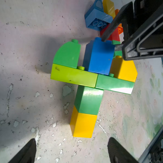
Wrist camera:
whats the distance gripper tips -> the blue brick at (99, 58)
About 9.8 cm

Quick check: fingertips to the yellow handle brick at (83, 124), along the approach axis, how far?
About 3.8 cm

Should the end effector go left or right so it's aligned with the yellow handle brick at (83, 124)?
Right

